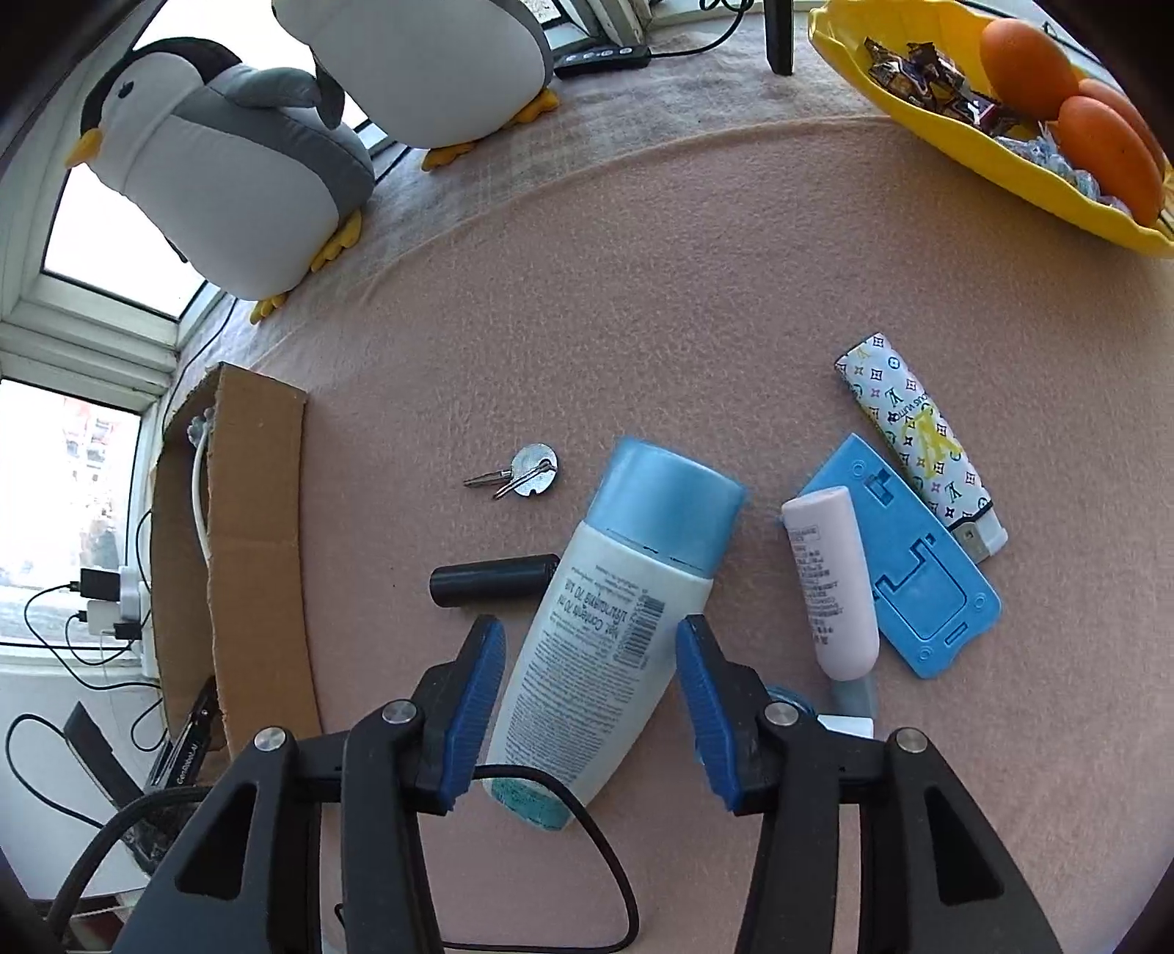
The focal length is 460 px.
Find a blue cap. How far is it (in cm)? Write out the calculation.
Pixel: (658, 501)
Edge pixels: (602, 480), (730, 534)
Size in pixels = sqrt((730 - 602)^2 + (534 - 480)^2) = 139 px
Physical size ≈ 4.0 cm
Depth = focal length * physical size / size in pixels = 460 * 4.0 / 139 = 13.2 cm
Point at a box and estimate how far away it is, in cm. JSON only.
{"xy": [230, 617], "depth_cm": 16.8}
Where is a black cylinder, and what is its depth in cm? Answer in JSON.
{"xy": [515, 577], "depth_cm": 15.7}
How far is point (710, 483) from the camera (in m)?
0.12
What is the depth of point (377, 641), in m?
0.20
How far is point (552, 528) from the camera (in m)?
0.17
